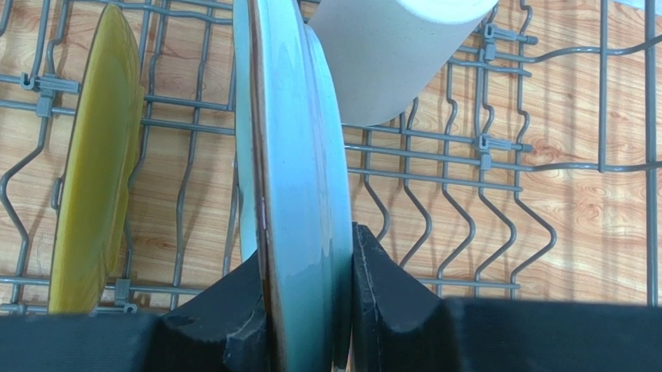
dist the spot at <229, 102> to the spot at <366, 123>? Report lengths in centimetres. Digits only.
9.0
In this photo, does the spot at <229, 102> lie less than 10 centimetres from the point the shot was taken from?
No
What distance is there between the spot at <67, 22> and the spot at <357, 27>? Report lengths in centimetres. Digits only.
19.6
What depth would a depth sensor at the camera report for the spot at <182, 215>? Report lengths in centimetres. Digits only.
28.2
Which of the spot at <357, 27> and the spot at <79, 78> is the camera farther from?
spot at <79, 78>
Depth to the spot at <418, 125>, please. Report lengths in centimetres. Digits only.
32.8
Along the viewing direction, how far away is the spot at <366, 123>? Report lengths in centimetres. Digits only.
29.7
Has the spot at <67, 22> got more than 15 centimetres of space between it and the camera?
Yes
